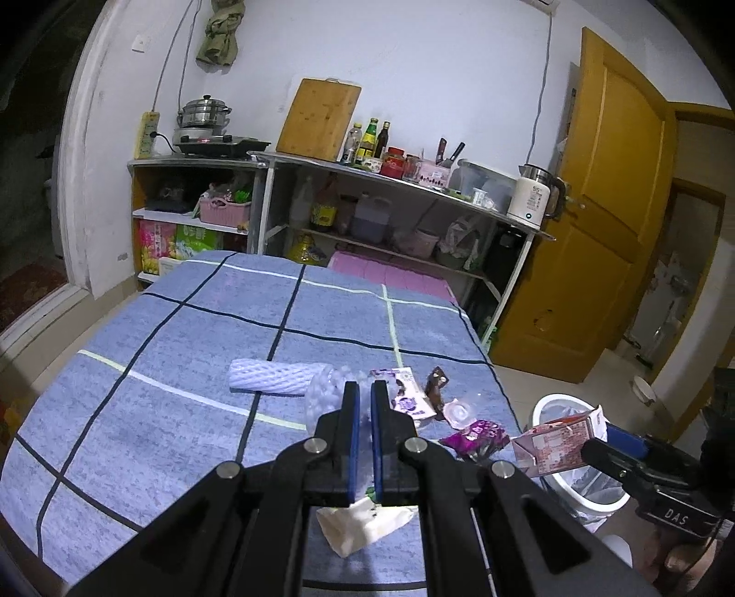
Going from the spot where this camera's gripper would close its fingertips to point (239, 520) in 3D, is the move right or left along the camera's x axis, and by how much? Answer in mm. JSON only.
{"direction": "left", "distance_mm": 32}

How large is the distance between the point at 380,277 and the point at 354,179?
1.584ft

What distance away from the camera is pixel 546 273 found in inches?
43.14

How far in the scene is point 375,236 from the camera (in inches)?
49.32

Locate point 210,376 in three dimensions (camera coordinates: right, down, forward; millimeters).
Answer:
(-169, 67, 274)

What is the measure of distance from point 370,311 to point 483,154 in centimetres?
120.2

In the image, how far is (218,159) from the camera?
0.827 m

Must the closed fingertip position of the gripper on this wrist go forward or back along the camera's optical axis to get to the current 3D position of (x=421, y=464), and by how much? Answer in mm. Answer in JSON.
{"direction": "back", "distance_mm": 61}

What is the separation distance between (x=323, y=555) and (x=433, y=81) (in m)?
1.618

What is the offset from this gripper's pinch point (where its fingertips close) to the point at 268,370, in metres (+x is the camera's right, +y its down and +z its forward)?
(-0.096, 0.020, 0.142)

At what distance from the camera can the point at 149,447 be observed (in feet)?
0.583

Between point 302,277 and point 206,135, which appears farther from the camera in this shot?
point 206,135

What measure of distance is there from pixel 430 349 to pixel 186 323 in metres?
0.360

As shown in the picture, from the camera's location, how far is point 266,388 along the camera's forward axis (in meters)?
0.271

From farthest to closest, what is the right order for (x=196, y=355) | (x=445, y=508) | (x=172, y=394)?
1. (x=196, y=355)
2. (x=172, y=394)
3. (x=445, y=508)

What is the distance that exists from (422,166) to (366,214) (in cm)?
34.8

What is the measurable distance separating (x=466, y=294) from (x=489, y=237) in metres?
0.350

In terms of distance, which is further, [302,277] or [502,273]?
[502,273]

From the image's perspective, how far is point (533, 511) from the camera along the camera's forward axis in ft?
0.161

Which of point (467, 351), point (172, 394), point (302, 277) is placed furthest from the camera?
point (302, 277)

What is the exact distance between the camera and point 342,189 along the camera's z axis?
3.966 feet

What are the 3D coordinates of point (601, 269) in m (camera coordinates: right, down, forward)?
(1.191, -0.232, 1.037)

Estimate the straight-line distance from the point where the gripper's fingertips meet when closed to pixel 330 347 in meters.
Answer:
0.249

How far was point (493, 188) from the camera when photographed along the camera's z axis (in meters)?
1.046

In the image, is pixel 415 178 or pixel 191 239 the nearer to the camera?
pixel 191 239

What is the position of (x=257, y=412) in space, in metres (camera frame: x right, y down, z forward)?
(-0.106, 0.096, 0.257)

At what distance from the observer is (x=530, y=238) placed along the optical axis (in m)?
0.914
